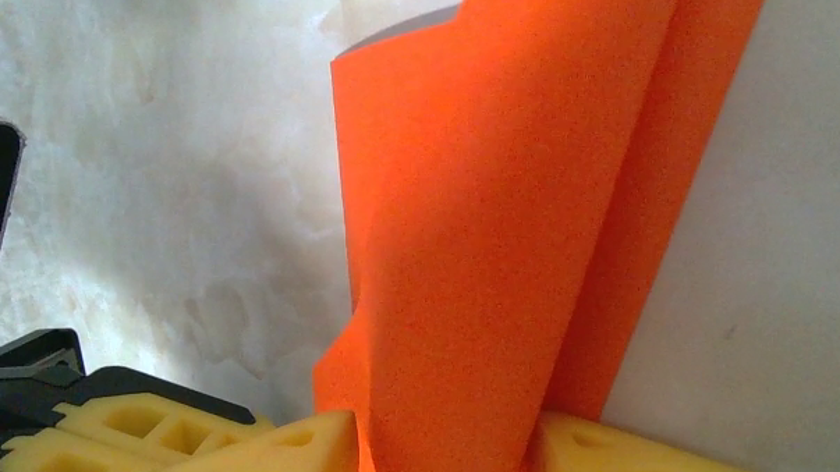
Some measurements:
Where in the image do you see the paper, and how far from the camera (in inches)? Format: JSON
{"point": [530, 170], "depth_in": 2.6}

